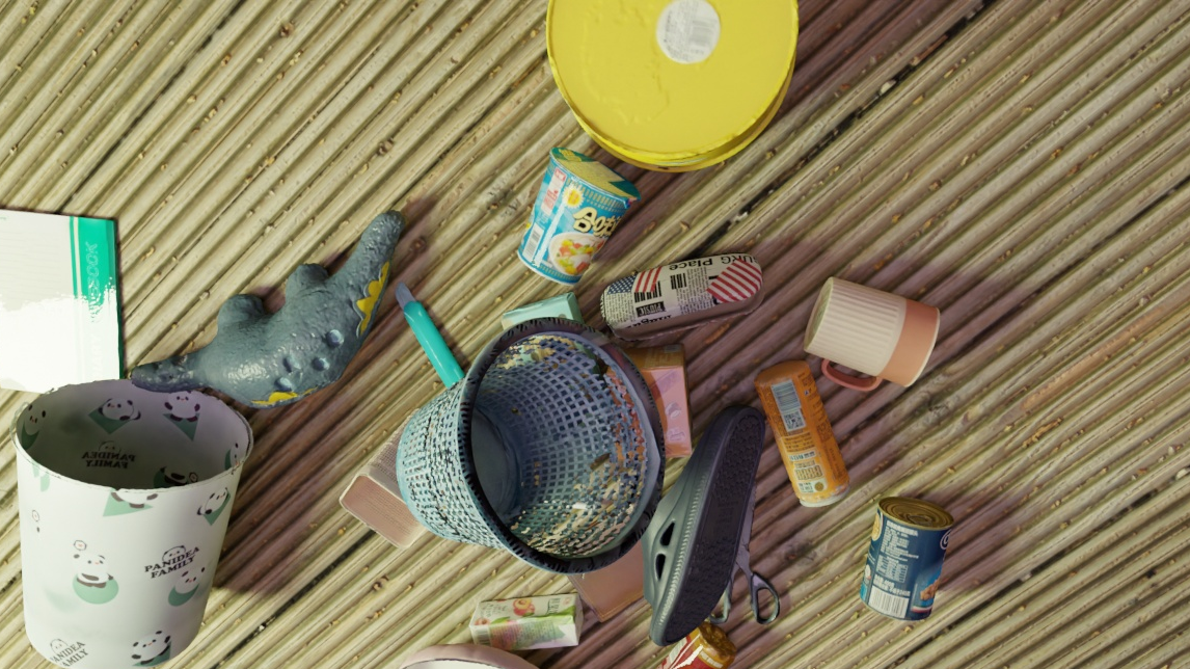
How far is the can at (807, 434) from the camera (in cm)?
98.3
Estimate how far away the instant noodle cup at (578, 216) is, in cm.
94.0
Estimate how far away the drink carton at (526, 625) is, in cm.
108.6
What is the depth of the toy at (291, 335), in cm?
101.1
